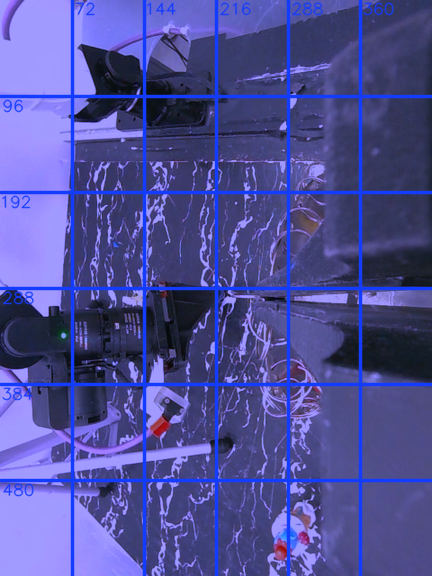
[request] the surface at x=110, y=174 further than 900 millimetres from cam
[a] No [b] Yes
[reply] [a] No
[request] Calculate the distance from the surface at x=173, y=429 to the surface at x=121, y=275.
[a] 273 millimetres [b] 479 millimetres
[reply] [a] 273 millimetres
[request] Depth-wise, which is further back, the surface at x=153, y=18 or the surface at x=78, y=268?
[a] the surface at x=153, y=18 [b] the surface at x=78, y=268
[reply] [b] the surface at x=78, y=268
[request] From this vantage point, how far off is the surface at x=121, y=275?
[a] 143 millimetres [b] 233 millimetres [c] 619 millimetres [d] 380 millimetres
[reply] [c] 619 millimetres
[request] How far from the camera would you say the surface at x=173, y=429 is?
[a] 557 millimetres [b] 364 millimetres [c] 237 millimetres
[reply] [a] 557 millimetres
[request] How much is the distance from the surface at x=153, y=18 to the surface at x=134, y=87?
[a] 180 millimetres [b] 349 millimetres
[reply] [a] 180 millimetres
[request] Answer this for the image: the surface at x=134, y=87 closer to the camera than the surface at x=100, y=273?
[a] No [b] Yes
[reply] [b] Yes
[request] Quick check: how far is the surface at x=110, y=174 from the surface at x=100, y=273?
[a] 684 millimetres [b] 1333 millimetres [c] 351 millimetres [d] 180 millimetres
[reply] [d] 180 millimetres
